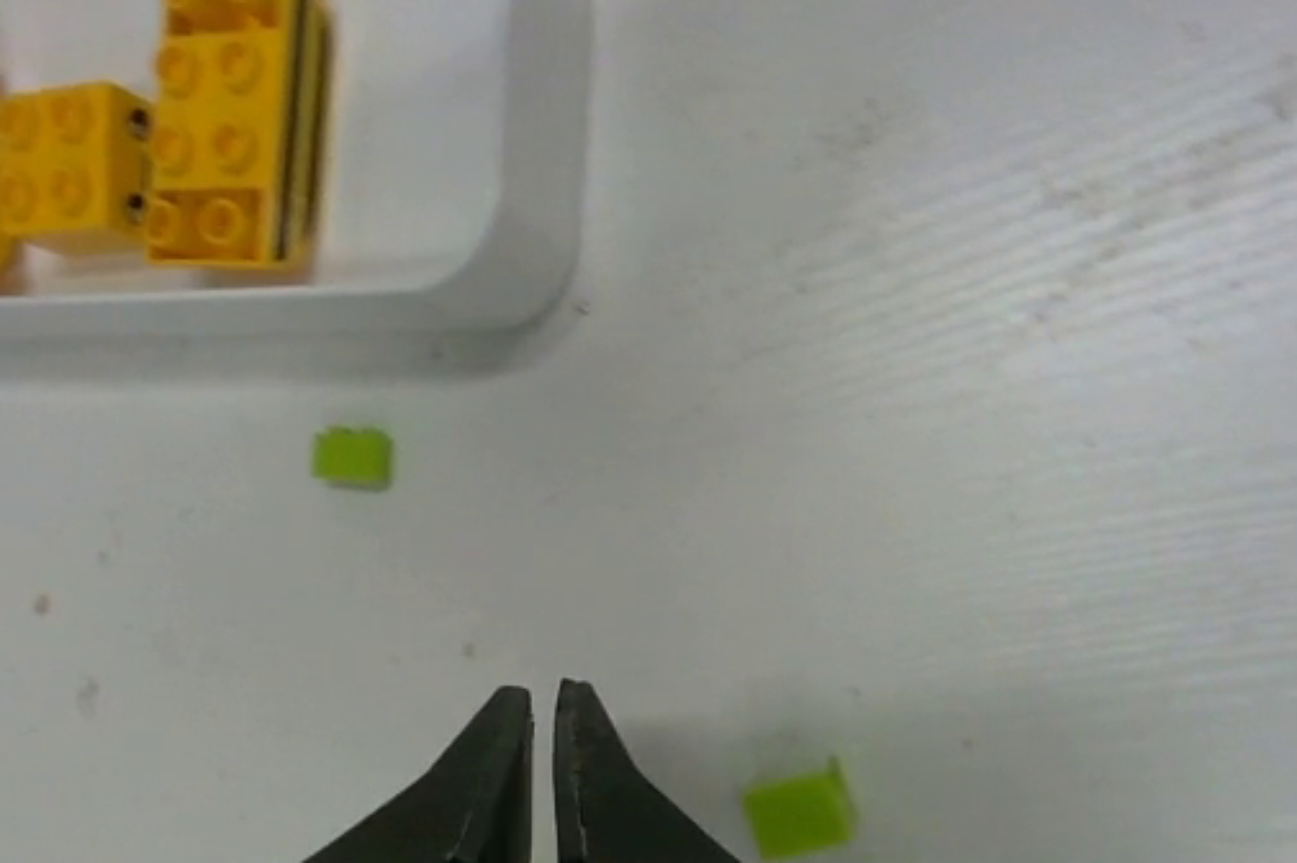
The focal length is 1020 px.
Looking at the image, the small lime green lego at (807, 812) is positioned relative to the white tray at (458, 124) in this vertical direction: down.
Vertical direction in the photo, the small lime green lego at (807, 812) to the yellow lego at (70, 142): up.
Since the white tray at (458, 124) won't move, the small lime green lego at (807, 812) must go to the left in the image to meet it.
